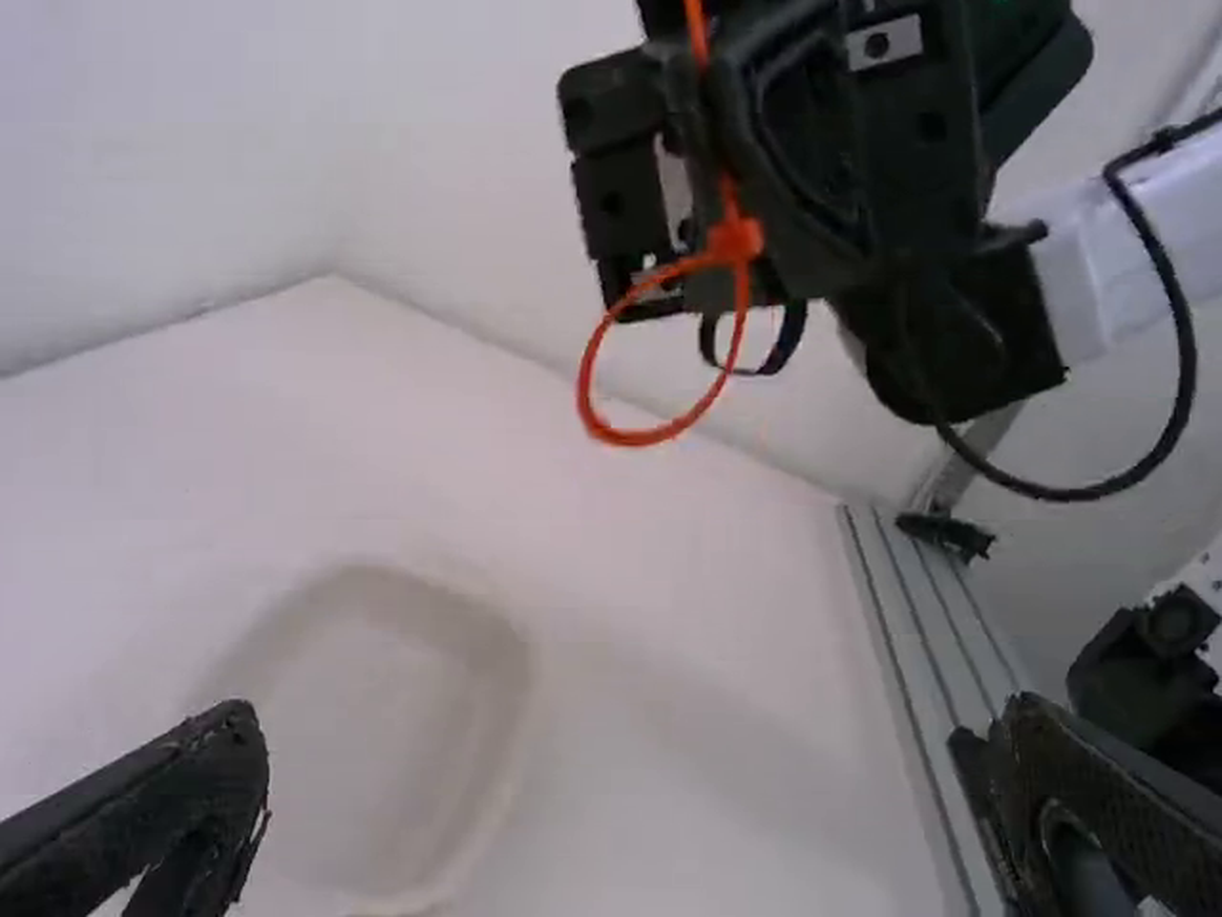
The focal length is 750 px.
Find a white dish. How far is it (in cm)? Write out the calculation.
Position in the image: (380, 705)
Endpoints: (230, 654), (508, 806)
Span in pixels = √((508 − 230)² + (806 − 654)²) = 317 px
Physical span ≈ 14.6 cm
Distance from the camera = focal length × physical span / span in pixels = 750 × 14.6 / 317 = 34.5 cm
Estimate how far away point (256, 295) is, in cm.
78.0
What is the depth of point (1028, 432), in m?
0.82
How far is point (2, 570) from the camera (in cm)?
36.4
